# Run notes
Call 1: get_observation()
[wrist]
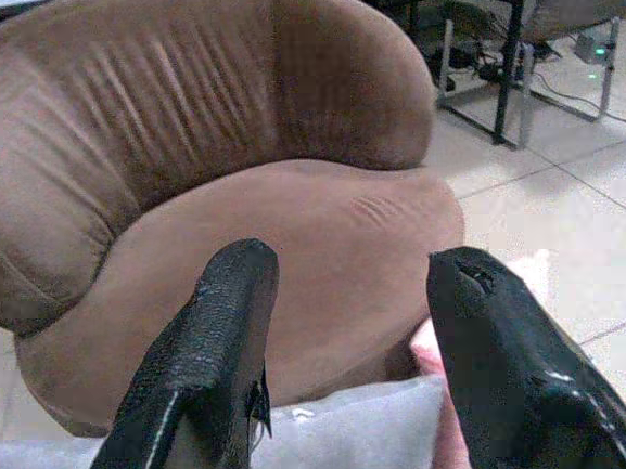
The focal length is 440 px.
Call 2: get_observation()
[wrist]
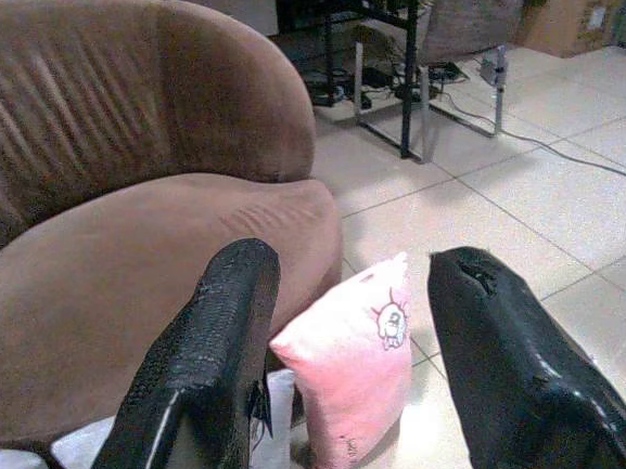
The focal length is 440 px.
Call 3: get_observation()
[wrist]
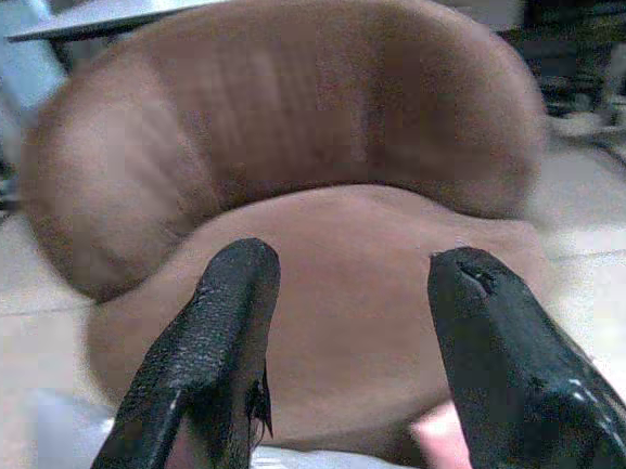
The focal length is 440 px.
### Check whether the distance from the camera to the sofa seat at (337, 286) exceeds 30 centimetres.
Yep.

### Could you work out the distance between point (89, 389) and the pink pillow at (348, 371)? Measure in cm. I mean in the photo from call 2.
34.8 centimetres.

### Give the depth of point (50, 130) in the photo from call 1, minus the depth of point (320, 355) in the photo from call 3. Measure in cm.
14.3 centimetres.

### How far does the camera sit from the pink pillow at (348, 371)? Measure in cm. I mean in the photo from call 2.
65.5 centimetres.

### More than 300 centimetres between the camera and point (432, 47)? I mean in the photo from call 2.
Nope.

